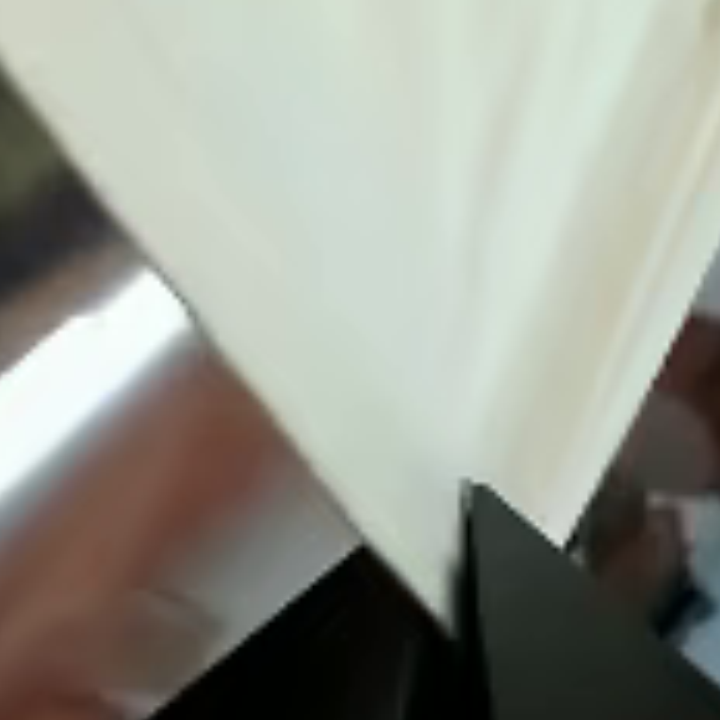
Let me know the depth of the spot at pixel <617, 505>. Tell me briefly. Maybe 385 mm.
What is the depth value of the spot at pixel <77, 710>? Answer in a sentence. The camera is 248 mm from the spot at pixel <77, 710>.
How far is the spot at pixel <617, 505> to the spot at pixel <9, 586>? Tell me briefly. Roughly 198 mm in a straight line.
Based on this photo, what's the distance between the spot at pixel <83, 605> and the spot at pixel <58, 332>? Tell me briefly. Roughly 50 mm.
